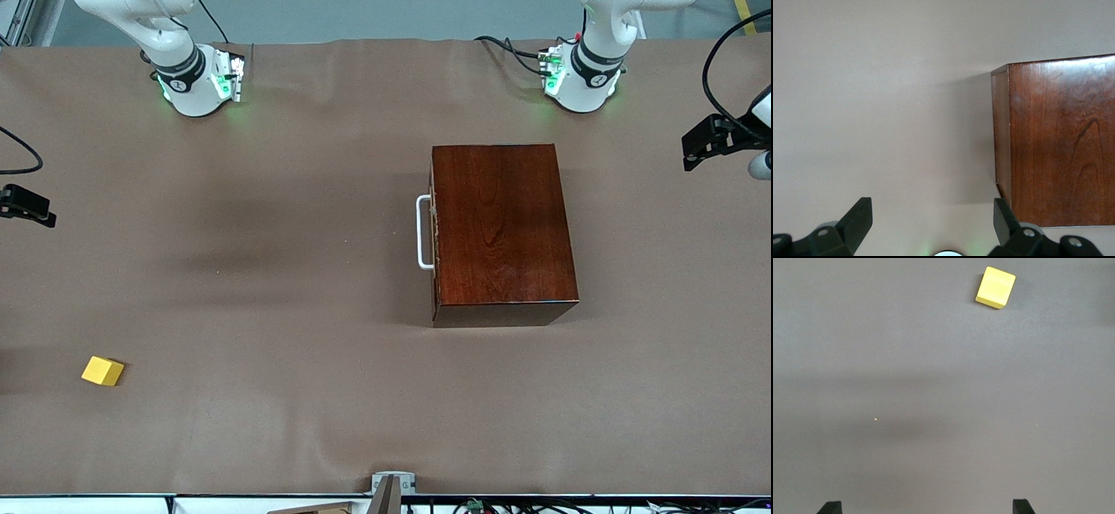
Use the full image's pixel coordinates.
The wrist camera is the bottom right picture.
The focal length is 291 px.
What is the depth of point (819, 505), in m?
0.59
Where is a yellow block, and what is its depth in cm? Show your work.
Pixel: (994, 286)
Opposite edges: (980, 283), (1010, 293)
Size in the image = √((1010 - 980)² + (293 - 283)²) = 32 px
True size ≈ 5.0 cm
Depth = focal length × true size / size in the image = 291 × 5.0 / 32 = 45.5 cm
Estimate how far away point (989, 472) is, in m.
0.57
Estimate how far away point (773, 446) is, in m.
0.57
